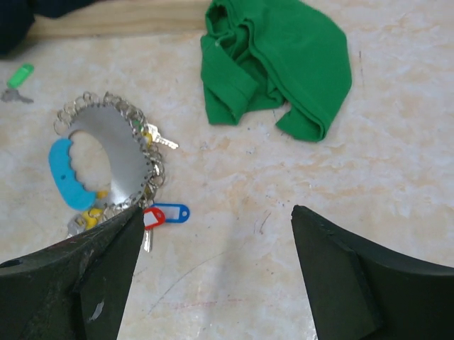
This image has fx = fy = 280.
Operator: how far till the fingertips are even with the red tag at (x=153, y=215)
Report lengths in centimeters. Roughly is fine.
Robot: Roughly 8 cm
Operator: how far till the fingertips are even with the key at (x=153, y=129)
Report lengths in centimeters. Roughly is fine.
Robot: Roughly 20 cm
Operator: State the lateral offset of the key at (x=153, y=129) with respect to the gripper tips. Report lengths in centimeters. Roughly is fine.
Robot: 9 cm to the left
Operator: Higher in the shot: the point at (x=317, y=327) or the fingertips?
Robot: The fingertips
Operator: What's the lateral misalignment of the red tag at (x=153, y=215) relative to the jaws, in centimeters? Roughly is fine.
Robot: 8 cm to the left
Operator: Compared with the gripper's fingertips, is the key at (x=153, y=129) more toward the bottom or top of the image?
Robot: Top
